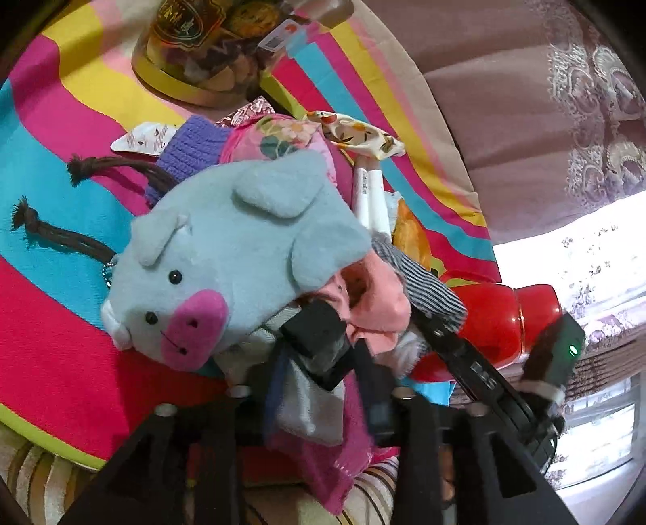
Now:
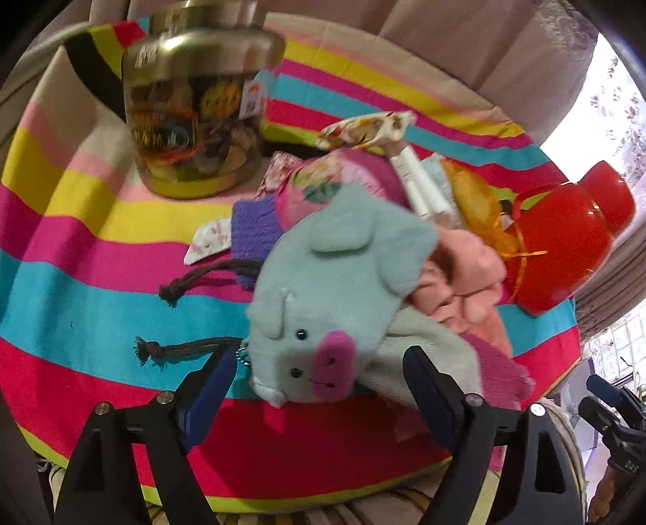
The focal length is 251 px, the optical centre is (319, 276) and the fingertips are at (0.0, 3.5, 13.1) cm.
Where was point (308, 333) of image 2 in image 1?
[183, 279]
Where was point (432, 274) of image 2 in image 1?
[338, 290]
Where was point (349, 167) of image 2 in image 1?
[320, 145]
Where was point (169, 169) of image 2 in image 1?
[162, 54]
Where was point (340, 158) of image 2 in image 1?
[317, 133]
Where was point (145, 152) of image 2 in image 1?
[156, 26]
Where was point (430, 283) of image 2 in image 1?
[333, 298]
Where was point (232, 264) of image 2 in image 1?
[150, 170]
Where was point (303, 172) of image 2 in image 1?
[275, 122]
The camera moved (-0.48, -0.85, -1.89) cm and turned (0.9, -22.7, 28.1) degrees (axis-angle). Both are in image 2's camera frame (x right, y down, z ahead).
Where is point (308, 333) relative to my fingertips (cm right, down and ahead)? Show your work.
Match in image 1: (183, 279)
Lens distortion: too large to triangulate
Depth: about 11.4 cm
Right of the camera = (x - centre x) * depth / focal length = (308 - 319) * 11.4 / 251 = -0.5 cm
Down from the camera = (y - centre y) * depth / focal length = (333 - 276) * 11.4 / 251 = 2.6 cm
From the fingertips = (right, down, depth) - fingertips = (-0.5, 2.6, 11.4) - (0.0, 3.5, 13.1) = (-0.5, -0.9, -1.7) cm
Would the fingertips close on that exact spot? maybe
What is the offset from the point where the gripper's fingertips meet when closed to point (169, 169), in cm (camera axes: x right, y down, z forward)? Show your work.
Match in image 1: (162, 54)
Lens distortion: too large to triangulate
Depth: about 15.9 cm
Right of the camera: about -11.9 cm
Down from the camera: about -8.5 cm
From the fingertips = (right, down, depth) - fingertips = (-11.9, -8.5, 15.9) - (0.0, 3.5, 13.1) = (-11.9, -12.0, 2.8) cm
Would the fingertips close on that exact spot? no
